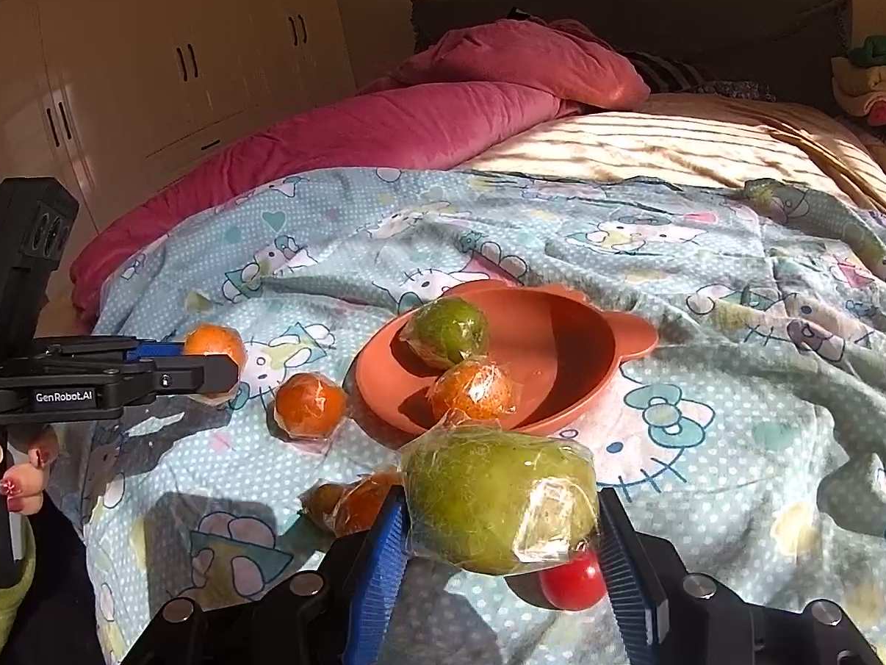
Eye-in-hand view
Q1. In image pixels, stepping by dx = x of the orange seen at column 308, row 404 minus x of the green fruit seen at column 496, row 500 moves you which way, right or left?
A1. left

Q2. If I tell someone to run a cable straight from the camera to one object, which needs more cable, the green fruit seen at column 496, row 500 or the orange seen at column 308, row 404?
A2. the orange

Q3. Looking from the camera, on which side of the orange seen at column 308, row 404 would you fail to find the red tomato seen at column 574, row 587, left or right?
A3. left

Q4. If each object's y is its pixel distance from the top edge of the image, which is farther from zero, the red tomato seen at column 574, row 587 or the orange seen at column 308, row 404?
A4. the red tomato

